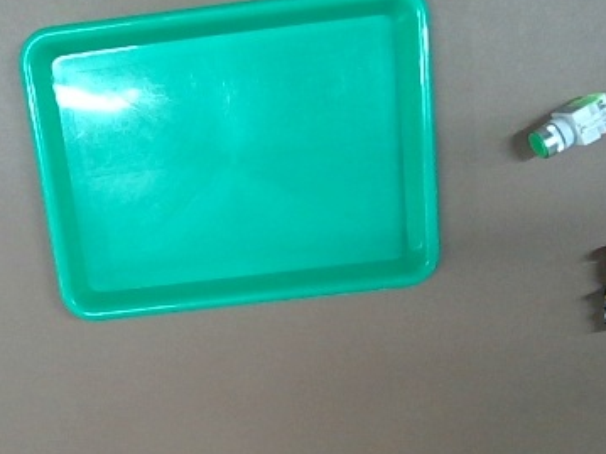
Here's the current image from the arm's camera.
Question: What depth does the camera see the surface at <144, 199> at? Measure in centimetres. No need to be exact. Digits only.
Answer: 58

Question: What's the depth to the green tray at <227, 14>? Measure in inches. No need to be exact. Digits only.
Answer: 21

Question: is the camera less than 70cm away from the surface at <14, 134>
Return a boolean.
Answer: true

